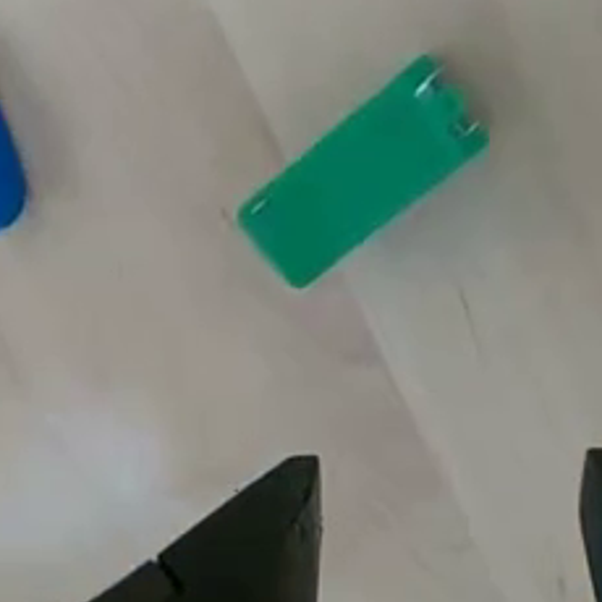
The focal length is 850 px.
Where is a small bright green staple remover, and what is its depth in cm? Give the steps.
Pixel: (407, 137)
Edge pixels: (265, 257), (460, 95)
Size in the image = sqrt((460 - 265)^2 + (257 - 95)^2) = 254 px
True size ≈ 3.9 cm
Depth = focal length * true size / size in the image = 850 * 3.9 / 254 = 13.1 cm
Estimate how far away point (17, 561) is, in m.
0.258
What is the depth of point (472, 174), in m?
0.146
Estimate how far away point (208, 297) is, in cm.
18.1
